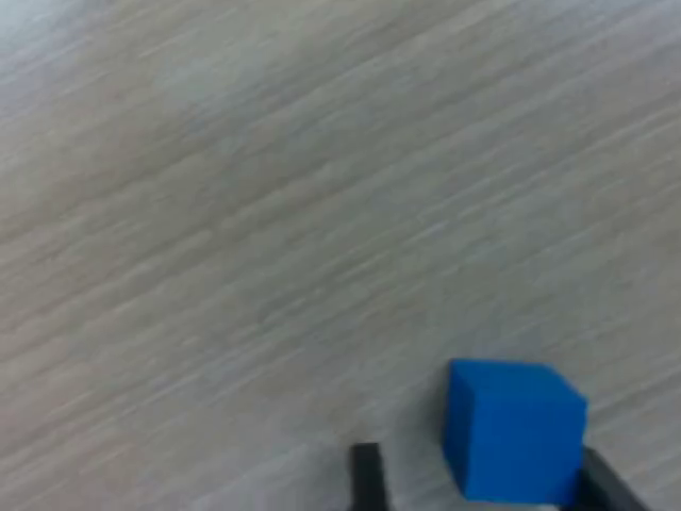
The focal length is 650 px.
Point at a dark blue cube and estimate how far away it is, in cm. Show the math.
Position in the image: (516, 417)
Edges: (444, 427), (582, 438)
Span in the image = sqrt((582 - 444)**2 + (438 - 427)**2) = 138 px
Physical span ~ 3.3 cm
Depth = focal length * physical span / span in the image = 650 * 3.3 / 138 = 15.5 cm
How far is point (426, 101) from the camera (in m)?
0.155
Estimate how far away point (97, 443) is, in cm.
16.5
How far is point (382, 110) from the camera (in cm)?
15.5
